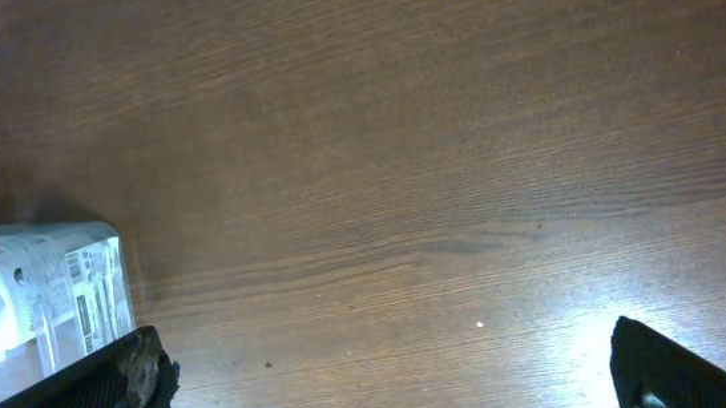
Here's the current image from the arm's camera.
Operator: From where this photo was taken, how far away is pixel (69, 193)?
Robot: Roughly 37.4 cm from the viewpoint.
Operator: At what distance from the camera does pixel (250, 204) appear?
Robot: Around 35.4 cm.
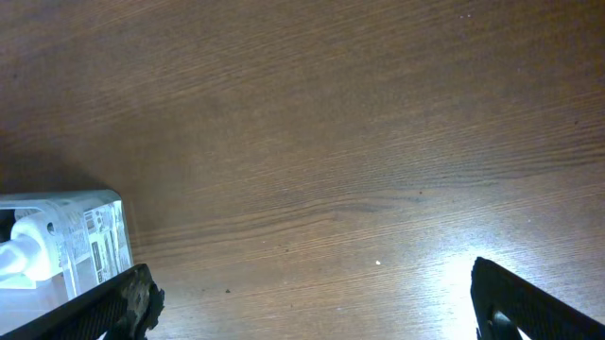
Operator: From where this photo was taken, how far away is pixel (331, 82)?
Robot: Roughly 32.1 cm from the viewpoint.
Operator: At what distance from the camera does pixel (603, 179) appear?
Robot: Around 30.4 cm.
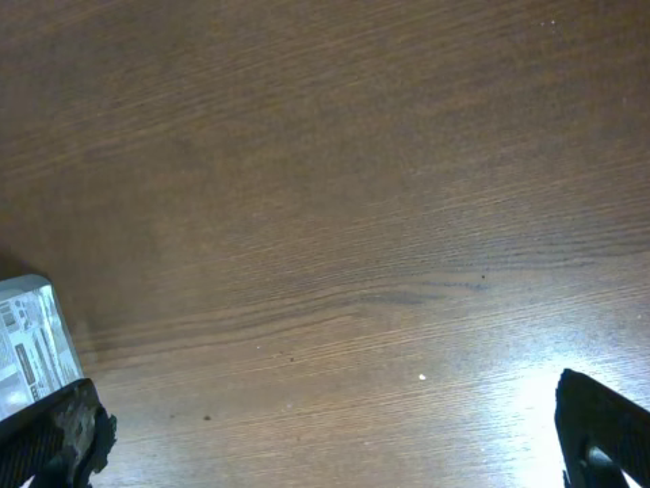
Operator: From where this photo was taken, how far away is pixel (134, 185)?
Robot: Roughly 34.4 cm from the viewpoint.
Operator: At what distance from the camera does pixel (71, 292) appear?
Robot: Around 36.3 cm.
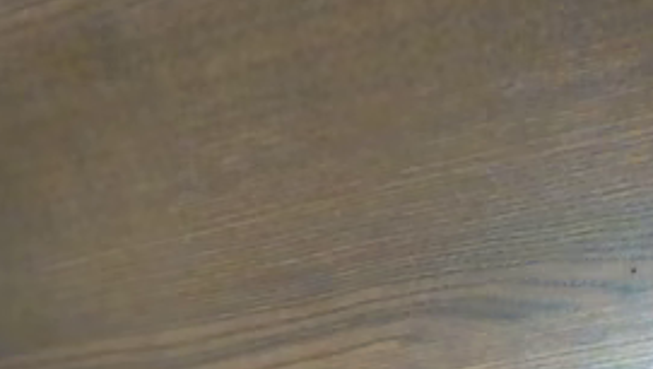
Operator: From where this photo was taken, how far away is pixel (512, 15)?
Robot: Roughly 32.0 cm from the viewpoint.
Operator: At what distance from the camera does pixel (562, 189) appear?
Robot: Around 32.6 cm.
